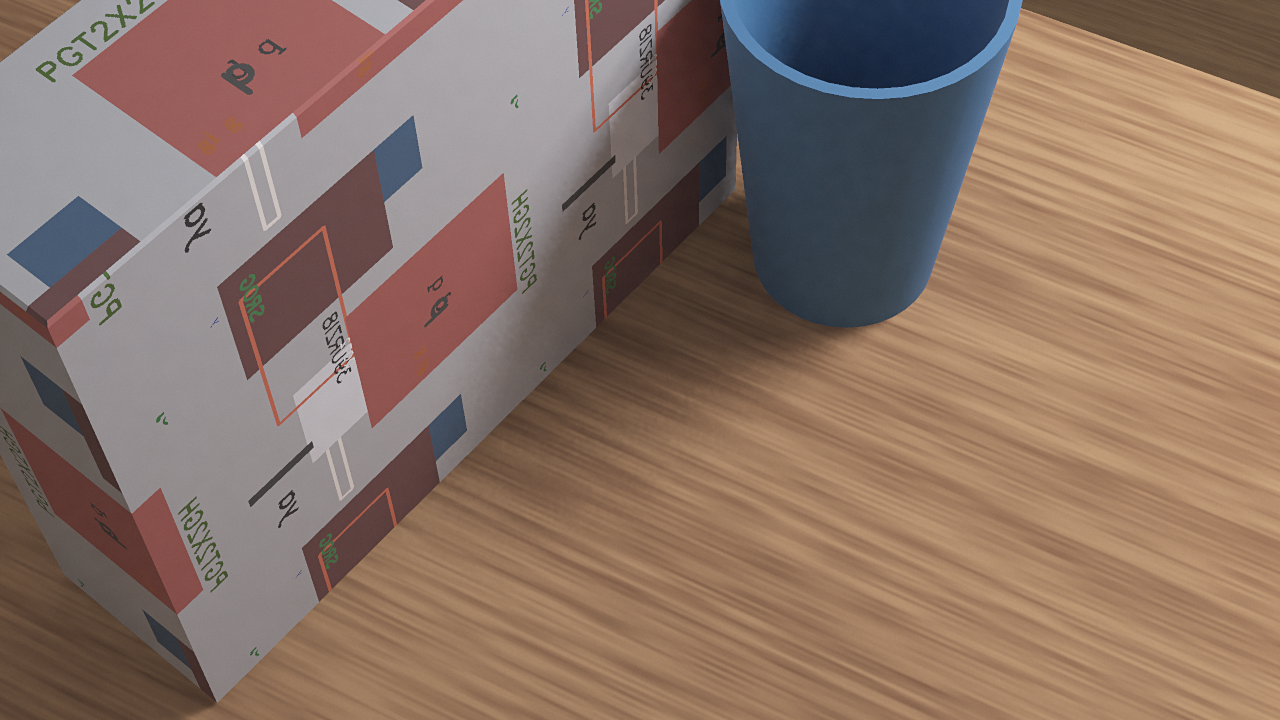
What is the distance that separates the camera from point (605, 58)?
477 millimetres

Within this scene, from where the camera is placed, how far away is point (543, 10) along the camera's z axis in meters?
0.443

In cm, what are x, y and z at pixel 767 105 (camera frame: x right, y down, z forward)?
(2.9, -5.9, 48.1)

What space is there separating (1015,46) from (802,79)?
163mm

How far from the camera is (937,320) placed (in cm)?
55.5

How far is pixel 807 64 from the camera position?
21.25 inches

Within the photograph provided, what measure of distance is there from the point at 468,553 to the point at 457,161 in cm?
11.5

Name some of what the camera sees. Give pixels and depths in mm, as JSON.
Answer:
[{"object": "cup", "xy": [853, 151], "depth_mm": 481}]

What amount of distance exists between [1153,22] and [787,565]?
1.182 meters

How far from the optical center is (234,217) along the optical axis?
0.394m

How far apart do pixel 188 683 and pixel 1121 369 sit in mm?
249

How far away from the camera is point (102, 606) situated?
0.512m

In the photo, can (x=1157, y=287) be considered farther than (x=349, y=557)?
Yes

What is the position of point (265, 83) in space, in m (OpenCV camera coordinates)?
(-0.071, -0.052, 0.396)

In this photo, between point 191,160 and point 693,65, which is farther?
point 693,65

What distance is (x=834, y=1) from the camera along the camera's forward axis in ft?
1.726

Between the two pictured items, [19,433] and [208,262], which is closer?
[208,262]

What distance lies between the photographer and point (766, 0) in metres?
0.513
